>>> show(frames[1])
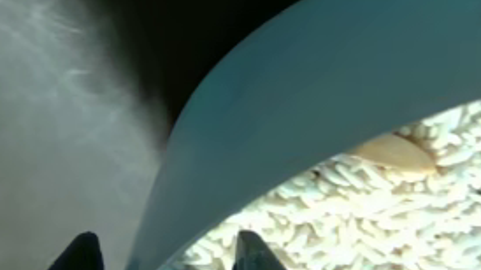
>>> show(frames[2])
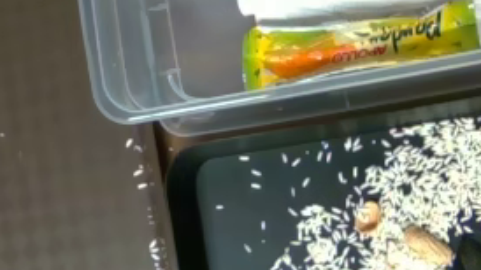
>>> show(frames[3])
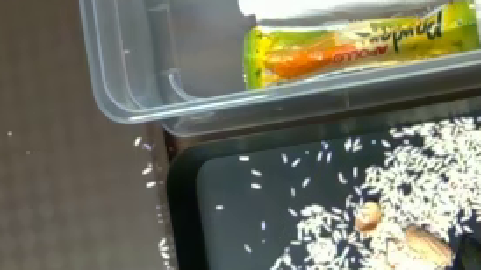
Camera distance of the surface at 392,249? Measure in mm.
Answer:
362mm
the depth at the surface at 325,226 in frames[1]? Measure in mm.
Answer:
105mm
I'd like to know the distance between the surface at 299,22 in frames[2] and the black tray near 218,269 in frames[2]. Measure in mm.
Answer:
165mm
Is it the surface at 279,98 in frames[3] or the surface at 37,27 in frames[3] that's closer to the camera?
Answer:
The surface at 279,98 in frames[3]
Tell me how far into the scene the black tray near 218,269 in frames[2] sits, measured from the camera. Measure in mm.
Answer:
376mm
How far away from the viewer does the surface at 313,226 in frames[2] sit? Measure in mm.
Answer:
369mm
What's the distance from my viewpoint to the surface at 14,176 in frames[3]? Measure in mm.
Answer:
396mm
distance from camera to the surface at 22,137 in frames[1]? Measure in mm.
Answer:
110mm
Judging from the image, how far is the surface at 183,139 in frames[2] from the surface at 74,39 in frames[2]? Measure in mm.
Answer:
108mm
